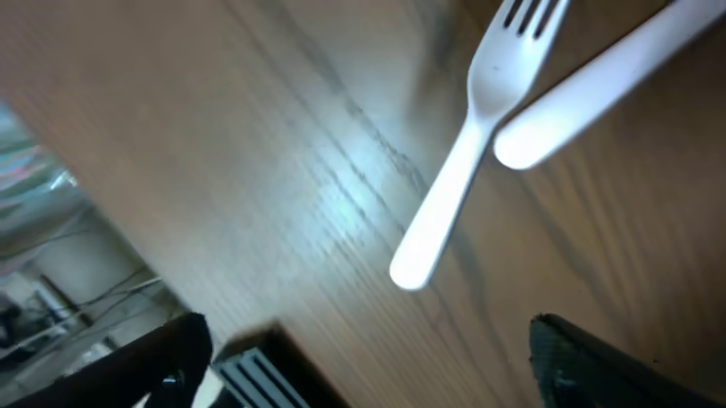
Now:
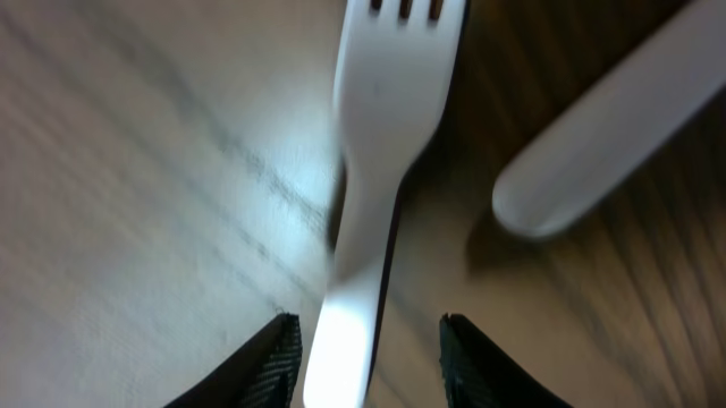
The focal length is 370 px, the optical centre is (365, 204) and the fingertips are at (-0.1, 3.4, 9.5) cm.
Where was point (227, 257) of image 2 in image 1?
[340, 180]
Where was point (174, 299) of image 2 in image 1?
[301, 204]
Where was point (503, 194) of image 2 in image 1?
[499, 142]
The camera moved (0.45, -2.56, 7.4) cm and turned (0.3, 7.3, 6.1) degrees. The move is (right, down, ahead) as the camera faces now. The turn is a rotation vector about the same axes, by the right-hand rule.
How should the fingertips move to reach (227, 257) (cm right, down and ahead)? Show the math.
In image 1: (340, 180)
Lens distortion: small
With the camera's turn undone = (340, 180) rotated by (-0.3, -7.3, -6.1) degrees = (290, 187)
Shift in y = 187 - 257 = -70 px
Pixels from centre = 187 - 204 = -17 px
Depth = (focal length * move down - pixels from centre * move ahead) / shift = (370 * (-2.56) - (-17) * 7.4) / (-70) = (-947.2 - (-125.8)) / (-70) = -821.4 / (-70) = 11.7 cm
Right of the camera = (x - centre x) * depth / focal length = (227 - 365) * 11.7 / 370 = -4.4 cm
Down from the camera = (y - centre y) * depth / focal length = (257 - 204) * 11.7 / 370 = 1.7 cm
From the fingertips = (right, down, depth) - fingertips = (-4.4, 1.7, 11.7) - (-0.1, 3.4, 9.5) = (-4.3, -1.7, 2.2) cm
Would the fingertips close on that exact spot? no
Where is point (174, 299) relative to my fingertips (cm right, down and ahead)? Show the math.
In image 1: (301, 204)
Lens distortion: small
With the camera's turn undone = (301, 204) rotated by (-0.3, -7.3, -6.1) degrees = (252, 216)
Shift in y = 216 - 299 = -83 px
Pixels from centre = 216 - 204 = 12 px
Depth = (focal length * move down - pixels from centre * move ahead) / shift = (370 * (-2.56) - 12 * 7.4) / (-83) = (-947.2 - 88.8) / (-83) = -1036 / (-83) = 12.5 cm
Right of the camera = (x - centre x) * depth / focal length = (174 - 365) * 12.5 / 370 = -6.5 cm
Down from the camera = (y - centre y) * depth / focal length = (299 - 204) * 12.5 / 370 = 3.2 cm
From the fingertips = (right, down, depth) - fingertips = (-6.5, 3.2, 12.5) - (-0.1, 3.4, 9.5) = (-6.4, -0.2, 3.0) cm
Would the fingertips close on that exact spot? no
